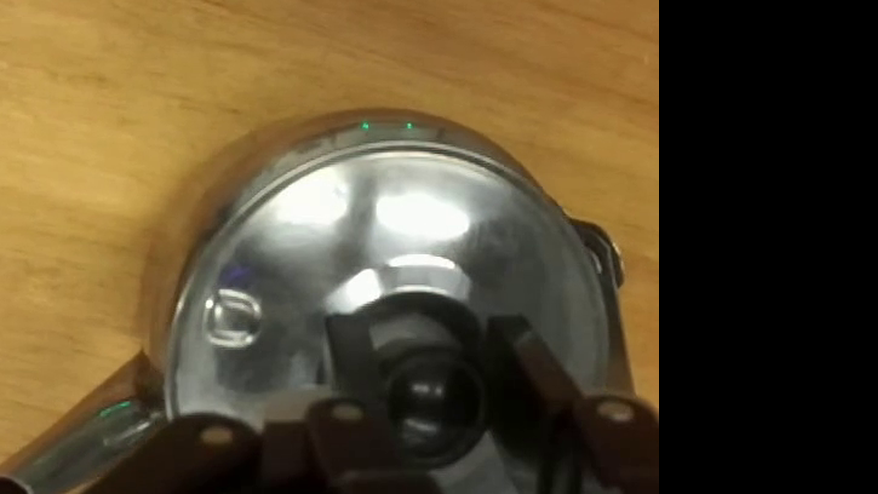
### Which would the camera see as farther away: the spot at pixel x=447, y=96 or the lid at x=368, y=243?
The spot at pixel x=447, y=96.

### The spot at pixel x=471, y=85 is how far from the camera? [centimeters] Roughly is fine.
28 centimetres.

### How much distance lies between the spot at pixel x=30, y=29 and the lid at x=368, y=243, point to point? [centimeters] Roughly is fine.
13 centimetres.

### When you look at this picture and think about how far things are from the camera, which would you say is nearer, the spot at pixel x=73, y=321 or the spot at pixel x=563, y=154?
The spot at pixel x=73, y=321.

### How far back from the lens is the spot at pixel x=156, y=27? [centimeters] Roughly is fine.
25 centimetres.

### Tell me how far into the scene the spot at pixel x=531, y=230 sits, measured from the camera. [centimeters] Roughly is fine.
18 centimetres.

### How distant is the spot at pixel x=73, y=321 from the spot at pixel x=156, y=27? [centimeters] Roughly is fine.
9 centimetres.

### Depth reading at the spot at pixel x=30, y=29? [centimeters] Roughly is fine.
24 centimetres.

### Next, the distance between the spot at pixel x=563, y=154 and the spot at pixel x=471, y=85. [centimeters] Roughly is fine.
4 centimetres.

